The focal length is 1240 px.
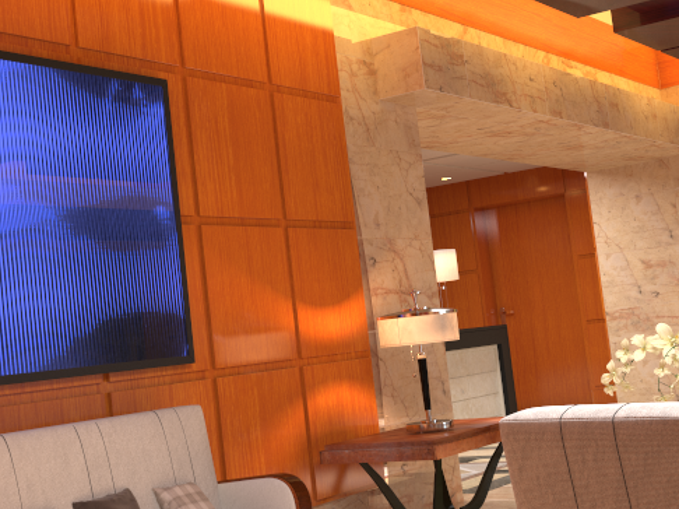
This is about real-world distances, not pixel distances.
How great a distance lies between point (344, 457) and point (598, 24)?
684 cm

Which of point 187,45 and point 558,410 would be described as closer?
point 558,410

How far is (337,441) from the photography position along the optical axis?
7.28 m

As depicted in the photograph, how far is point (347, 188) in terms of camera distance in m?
7.75

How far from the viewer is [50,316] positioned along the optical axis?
5401mm

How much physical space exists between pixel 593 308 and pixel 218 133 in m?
9.55

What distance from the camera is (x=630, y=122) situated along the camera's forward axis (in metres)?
11.5

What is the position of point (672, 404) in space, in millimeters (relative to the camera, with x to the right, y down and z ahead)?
(680, 306, 2594)

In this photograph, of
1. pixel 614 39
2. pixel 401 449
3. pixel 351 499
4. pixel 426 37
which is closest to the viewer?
pixel 401 449

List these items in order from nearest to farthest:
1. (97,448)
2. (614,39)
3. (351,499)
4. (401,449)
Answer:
(97,448)
(401,449)
(351,499)
(614,39)

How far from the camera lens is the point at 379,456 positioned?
663 centimetres

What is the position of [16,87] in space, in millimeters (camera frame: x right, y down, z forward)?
(-1433, -739, 5393)

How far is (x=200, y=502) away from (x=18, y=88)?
200cm

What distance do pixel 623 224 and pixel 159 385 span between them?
8.76 m

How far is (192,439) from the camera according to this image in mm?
5728

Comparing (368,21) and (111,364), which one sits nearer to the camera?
(111,364)

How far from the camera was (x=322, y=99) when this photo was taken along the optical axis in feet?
25.2

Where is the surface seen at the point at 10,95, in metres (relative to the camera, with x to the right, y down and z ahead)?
(-1.45, -0.70, 5.36)

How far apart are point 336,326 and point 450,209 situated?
9155 mm

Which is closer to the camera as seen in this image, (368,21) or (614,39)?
(368,21)

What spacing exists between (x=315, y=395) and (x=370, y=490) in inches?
33.0

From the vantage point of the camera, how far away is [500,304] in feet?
53.9

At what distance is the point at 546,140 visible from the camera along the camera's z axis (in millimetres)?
11161
